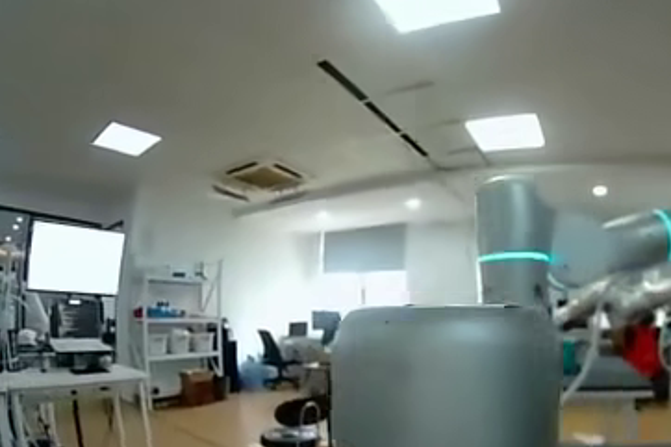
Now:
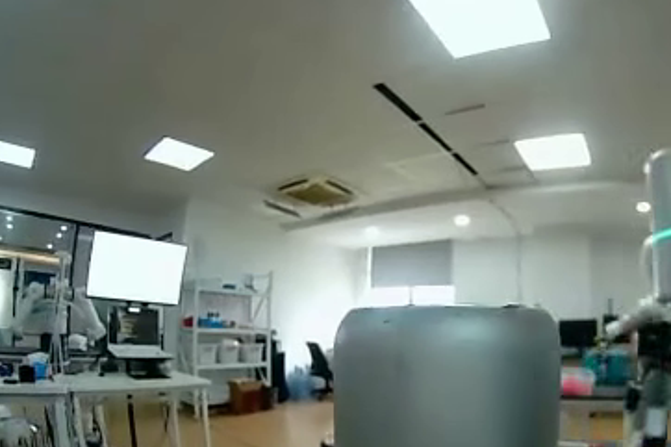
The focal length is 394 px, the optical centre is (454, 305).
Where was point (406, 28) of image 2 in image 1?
[351, 3]
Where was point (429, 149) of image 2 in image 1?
[377, 130]
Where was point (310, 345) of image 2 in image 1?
[262, 333]
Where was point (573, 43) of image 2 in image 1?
[524, 21]
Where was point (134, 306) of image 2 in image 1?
[74, 299]
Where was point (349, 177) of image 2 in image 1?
[298, 160]
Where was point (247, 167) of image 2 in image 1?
[195, 152]
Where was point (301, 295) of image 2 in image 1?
[251, 282]
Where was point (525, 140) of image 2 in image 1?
[476, 120]
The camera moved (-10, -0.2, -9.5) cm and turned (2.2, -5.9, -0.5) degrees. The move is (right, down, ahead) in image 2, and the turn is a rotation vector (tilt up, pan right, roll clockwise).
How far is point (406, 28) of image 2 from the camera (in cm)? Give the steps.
Same point in image 1: (351, 3)
Lens distortion: too large to triangulate
Depth ≈ 178.7 cm
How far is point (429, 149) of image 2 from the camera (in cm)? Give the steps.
Same point in image 1: (377, 130)
Lens distortion: too large to triangulate
Depth ≈ 335.1 cm
